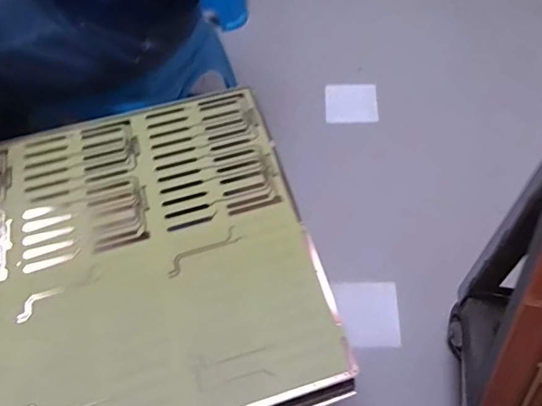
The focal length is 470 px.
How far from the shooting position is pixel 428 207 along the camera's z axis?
9.035 ft

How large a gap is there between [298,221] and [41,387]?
0.311 m

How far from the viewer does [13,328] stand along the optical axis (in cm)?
51.3

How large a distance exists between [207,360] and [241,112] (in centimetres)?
34.0

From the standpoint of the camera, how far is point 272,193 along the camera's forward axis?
0.578 m

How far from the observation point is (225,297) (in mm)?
511

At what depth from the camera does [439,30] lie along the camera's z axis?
2450 mm

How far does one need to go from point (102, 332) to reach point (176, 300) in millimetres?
79

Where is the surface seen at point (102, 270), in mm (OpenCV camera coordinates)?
(-185, 78, 545)

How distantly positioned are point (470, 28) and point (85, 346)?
7.798ft

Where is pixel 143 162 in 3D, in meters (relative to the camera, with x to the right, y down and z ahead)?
(-0.159, -0.049, 0.628)

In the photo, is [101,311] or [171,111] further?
[171,111]

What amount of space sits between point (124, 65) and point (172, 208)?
28.5cm

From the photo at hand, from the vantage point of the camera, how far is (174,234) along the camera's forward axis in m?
0.559

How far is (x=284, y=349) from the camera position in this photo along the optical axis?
470mm

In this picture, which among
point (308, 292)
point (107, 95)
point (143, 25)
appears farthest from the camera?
point (107, 95)

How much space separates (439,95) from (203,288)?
7.827 feet

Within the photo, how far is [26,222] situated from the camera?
587 mm

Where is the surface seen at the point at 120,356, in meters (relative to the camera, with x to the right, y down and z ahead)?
(-0.149, 0.156, 0.482)

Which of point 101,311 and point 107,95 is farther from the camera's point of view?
point 107,95

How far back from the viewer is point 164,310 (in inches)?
20.04

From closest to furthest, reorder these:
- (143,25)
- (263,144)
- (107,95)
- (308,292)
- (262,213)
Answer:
(308,292), (262,213), (263,144), (143,25), (107,95)

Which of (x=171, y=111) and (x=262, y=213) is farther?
(x=171, y=111)
